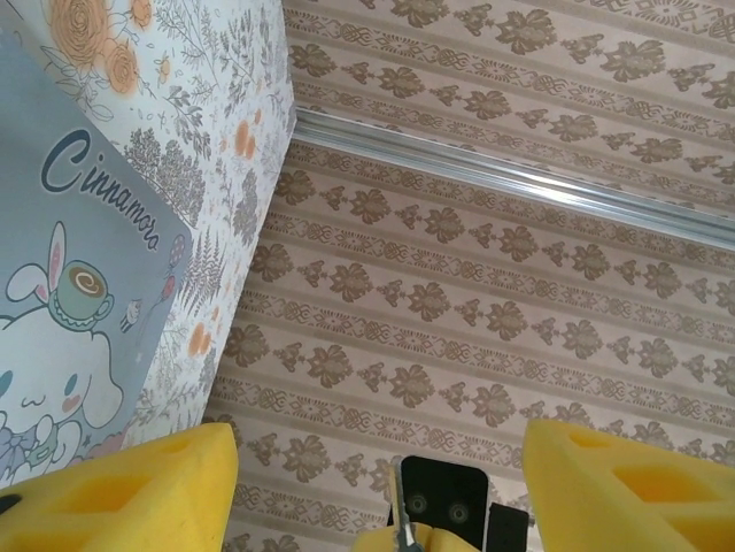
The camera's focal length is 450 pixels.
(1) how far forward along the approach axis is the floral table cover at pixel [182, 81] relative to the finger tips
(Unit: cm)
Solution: 30.2 centimetres
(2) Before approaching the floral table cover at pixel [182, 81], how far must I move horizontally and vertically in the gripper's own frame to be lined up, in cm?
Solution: left 14.8 centimetres and up 5.8 centimetres
